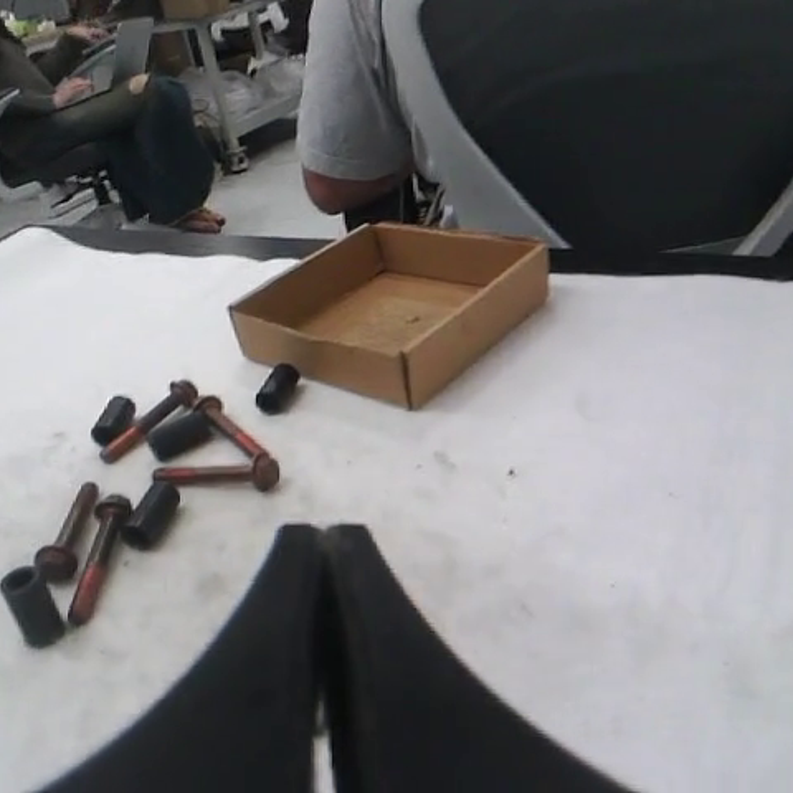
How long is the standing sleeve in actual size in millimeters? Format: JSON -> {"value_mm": 36}
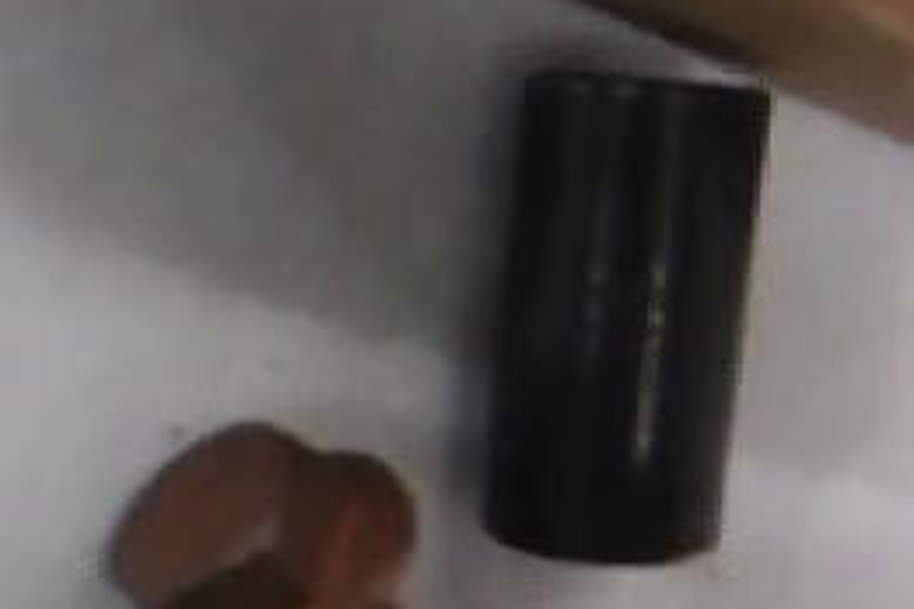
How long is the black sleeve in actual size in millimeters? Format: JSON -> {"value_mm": 33}
